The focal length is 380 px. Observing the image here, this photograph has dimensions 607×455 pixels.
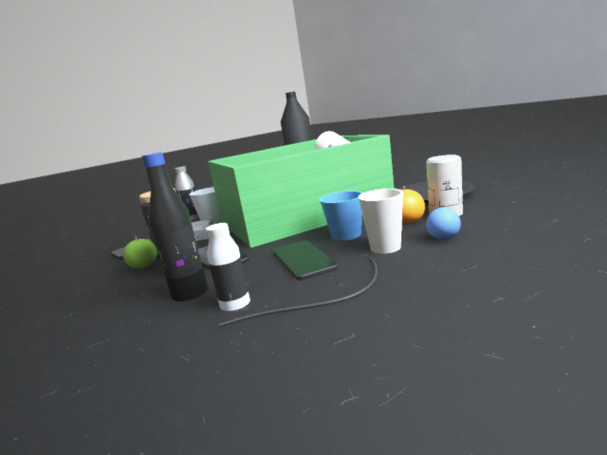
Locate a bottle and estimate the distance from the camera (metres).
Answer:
(174, 233), 0.568 metres

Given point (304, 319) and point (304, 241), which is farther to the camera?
point (304, 241)

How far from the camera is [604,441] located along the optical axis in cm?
27.1

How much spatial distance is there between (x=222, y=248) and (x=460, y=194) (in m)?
0.497

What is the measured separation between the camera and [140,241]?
0.764m

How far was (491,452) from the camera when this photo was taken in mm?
276

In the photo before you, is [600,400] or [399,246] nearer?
[600,400]

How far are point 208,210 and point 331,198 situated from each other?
390 mm

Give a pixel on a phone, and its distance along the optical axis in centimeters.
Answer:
(304, 260), 66.1 centimeters

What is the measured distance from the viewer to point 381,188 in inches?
35.69

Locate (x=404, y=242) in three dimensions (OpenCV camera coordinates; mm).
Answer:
(185, 27, 690)

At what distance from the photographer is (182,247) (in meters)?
0.578

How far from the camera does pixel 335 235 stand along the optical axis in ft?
2.470

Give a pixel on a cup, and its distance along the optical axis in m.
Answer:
[382,219], 0.628 m

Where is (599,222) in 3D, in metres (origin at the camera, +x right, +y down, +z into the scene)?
(0.501, -0.009, 0.637)

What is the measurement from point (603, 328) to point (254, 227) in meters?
0.585

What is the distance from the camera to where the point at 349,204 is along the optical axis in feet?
2.344

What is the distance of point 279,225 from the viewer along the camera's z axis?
0.813 meters

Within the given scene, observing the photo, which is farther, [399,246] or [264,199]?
[264,199]

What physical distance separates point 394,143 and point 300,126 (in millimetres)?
1121
